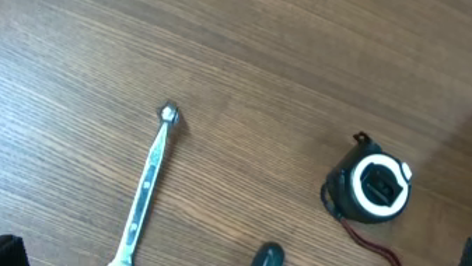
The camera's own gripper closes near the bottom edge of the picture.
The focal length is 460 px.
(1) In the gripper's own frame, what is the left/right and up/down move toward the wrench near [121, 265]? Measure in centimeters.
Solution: 8.3 cm left / 16.2 cm down
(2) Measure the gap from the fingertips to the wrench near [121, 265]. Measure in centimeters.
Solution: 23.7 cm
